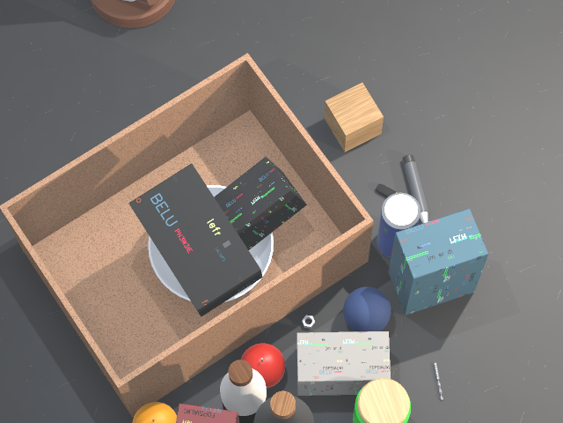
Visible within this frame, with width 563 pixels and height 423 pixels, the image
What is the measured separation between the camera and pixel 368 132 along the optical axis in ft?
7.06

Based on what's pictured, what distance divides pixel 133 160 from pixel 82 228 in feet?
0.43

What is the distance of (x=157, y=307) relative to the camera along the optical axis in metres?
2.09

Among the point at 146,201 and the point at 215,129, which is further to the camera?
the point at 215,129

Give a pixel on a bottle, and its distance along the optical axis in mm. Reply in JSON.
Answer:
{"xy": [243, 390], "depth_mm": 1857}

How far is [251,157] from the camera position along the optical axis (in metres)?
2.17

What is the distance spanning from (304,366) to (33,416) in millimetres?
387

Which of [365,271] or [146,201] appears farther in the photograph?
[365,271]

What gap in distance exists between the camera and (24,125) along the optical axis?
2.20 m

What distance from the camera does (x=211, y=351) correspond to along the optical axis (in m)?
2.01

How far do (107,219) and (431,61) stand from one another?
21.30 inches

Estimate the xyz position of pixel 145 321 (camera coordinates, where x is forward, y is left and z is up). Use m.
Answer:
(2.086, 0.192, -0.155)

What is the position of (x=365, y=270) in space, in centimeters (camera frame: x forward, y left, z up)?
(211.2, -12.0, -8.4)

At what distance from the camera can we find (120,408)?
204.6 centimetres

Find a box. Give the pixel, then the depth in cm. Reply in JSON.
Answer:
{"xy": [340, 361], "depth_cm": 198.2}

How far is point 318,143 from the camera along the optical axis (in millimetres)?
2182

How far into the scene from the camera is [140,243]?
212.7 cm

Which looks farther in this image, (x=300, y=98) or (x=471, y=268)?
(x=300, y=98)

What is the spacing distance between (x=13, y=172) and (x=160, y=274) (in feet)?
0.96
